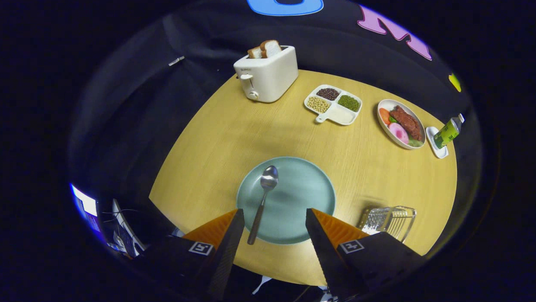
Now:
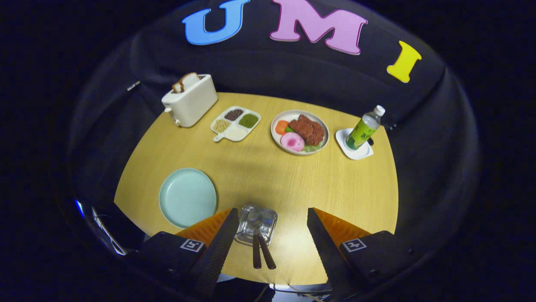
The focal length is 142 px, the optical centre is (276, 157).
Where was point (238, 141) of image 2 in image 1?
[345, 125]
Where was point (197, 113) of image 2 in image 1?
[282, 86]
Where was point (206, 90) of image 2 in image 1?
[290, 61]
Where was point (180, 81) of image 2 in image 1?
[261, 46]
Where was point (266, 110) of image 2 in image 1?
[360, 94]
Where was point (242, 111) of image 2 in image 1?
[337, 91]
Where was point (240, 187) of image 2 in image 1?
[359, 182]
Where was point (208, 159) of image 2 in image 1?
[311, 143]
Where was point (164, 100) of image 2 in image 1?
[239, 65]
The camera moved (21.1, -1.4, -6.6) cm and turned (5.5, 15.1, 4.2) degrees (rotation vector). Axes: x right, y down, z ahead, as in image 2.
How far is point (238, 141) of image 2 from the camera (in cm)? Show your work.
Match in image 1: (345, 125)
Lens distortion: too large to triangulate
Estimated depth ≈ 45.8 cm
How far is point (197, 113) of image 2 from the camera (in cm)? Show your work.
Match in image 1: (282, 86)
Lens distortion: too large to triangulate
Estimated depth ≈ 48.2 cm
